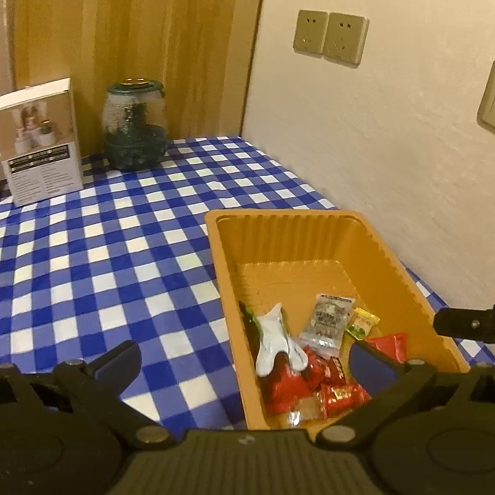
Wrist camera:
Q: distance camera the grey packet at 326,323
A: Its depth is about 31 cm.
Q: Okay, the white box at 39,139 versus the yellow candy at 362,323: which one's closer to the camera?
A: The yellow candy, it seems.
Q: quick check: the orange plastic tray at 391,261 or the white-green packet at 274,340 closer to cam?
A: The white-green packet is the nearer one.
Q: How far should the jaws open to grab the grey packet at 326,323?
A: Something like 4 cm.
